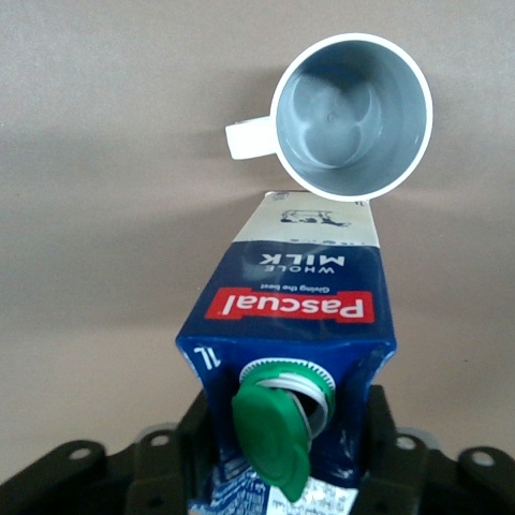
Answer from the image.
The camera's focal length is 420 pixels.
(1) Which is at less depth: the cup @ <349, 122> or the green cap @ <275, 429>?
Solution: The green cap
(2) width check, the green cap @ <275, 429> vs 12 mm: is it wider
Solution: Yes
